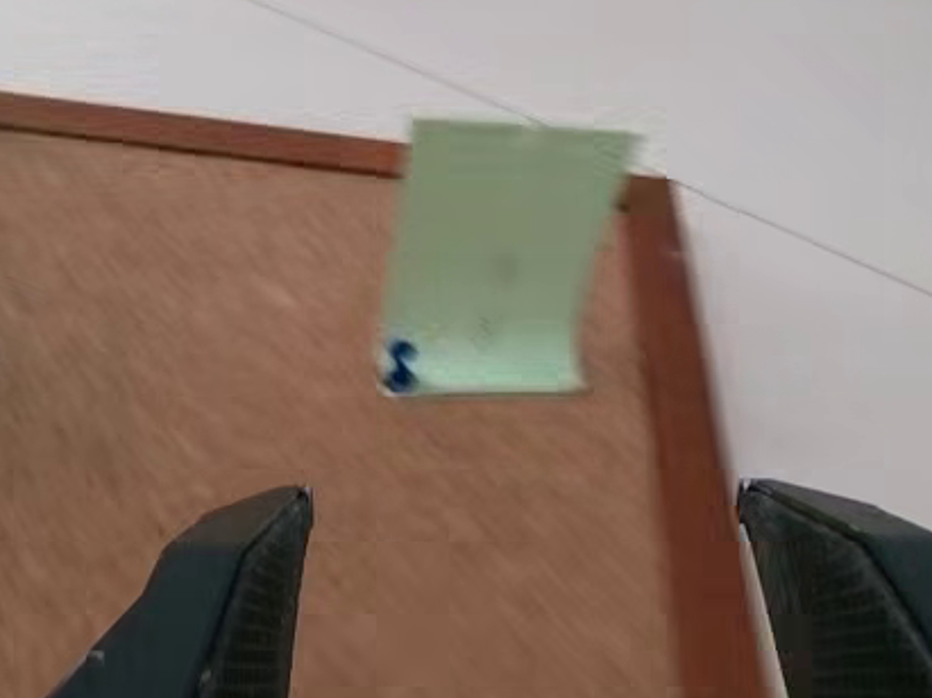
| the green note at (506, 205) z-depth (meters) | 0.200 |
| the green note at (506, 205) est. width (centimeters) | 4.8 |
